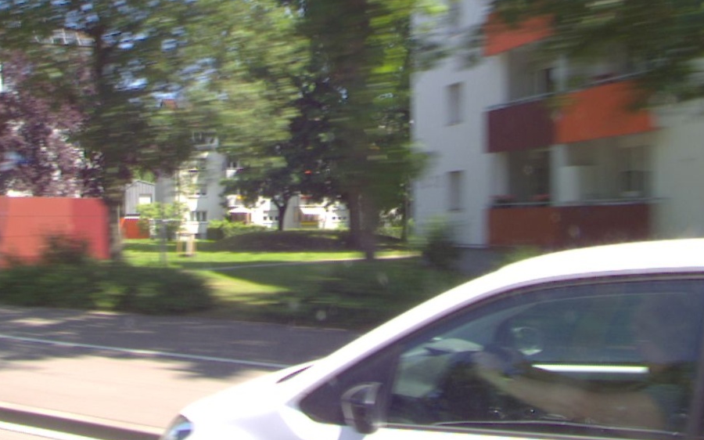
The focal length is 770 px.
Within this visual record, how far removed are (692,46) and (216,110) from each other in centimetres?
915

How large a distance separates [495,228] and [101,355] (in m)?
15.4

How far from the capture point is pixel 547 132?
2028cm

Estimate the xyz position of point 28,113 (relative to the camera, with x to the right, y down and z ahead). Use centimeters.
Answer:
(-1616, -510, 3693)

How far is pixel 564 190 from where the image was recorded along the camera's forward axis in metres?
19.8

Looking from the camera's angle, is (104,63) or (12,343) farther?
(104,63)

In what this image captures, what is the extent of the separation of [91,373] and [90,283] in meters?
5.69

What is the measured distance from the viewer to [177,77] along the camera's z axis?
48.8 ft

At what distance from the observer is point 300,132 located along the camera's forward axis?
157 ft

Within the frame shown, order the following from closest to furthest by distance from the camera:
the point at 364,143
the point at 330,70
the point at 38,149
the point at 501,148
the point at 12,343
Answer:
the point at 12,343 < the point at 364,143 < the point at 330,70 < the point at 501,148 < the point at 38,149

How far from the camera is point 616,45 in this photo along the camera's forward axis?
9894 millimetres

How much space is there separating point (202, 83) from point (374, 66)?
5.91 m

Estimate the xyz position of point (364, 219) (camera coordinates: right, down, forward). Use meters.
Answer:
(0.15, 0.00, 11.58)

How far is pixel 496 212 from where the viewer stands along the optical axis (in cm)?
2215

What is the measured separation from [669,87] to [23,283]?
10710mm

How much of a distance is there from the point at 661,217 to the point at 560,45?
9.22m

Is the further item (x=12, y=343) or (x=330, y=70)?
(x=330, y=70)

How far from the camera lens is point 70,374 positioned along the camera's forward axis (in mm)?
7355

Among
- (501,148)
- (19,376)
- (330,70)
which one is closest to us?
(19,376)

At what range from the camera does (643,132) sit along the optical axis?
57.7 ft

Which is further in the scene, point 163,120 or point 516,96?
point 516,96

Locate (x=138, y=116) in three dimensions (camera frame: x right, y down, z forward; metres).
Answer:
(-4.28, -2.00, 15.05)

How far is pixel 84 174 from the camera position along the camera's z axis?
3944 centimetres
